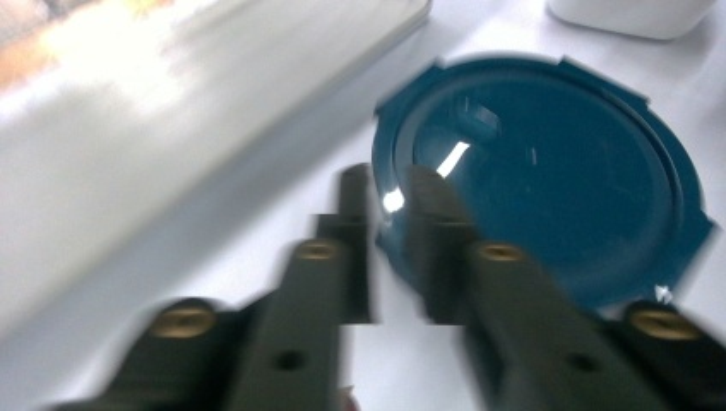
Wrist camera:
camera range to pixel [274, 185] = 10.1 inches.
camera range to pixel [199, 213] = 9.7 inches.
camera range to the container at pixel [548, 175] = 6.7 inches.
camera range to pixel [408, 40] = 12.8 inches.
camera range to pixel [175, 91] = 11.2 inches.
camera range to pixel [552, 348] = 2.2 inches.
